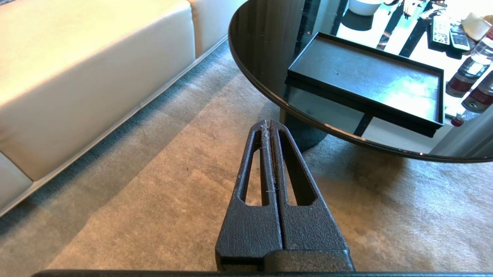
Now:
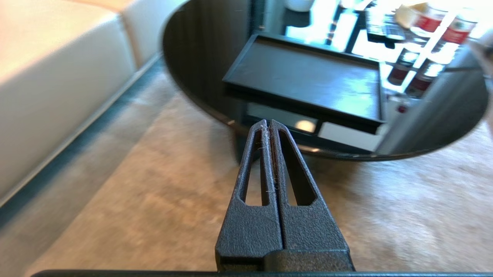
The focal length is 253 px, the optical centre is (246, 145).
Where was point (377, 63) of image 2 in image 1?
[441, 70]
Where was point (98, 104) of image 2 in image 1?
[161, 83]
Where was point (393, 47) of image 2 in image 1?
[458, 56]
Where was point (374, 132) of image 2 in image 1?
[431, 135]
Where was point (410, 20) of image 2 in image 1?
[482, 31]
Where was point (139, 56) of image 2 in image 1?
[200, 45]
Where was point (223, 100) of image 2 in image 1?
[284, 87]
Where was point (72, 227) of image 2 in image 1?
[128, 188]
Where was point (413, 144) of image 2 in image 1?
[471, 150]
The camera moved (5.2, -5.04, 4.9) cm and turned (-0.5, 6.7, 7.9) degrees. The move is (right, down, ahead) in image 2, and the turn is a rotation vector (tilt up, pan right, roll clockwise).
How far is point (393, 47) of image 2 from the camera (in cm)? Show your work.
In image 1: (458, 56)
Lens distortion: small
Without the rotation = (458, 56) rotated by (0.5, -6.7, -7.9) degrees = (400, 37)
Disparity in y = 37 - 47 = -10 px
Pixels from centre = 37 - 145 = -108 px
Depth = (focal length * move down - pixels from centre * move ahead) / disparity = (253 * (-5.04) - (-108) * 4.9) / (-10) = (-1275.12 - (-529.2)) / (-10) = -745.92 / (-10) = 74.6 cm
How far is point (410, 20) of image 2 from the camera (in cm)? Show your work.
In image 1: (482, 31)
Lens distortion: small
Without the rotation = (482, 31) rotated by (0.5, -6.7, -7.9) degrees = (417, 12)
Disparity in y = 12 - 20 = -8 px, too small to triangulate
Depth ~ 83.5 cm
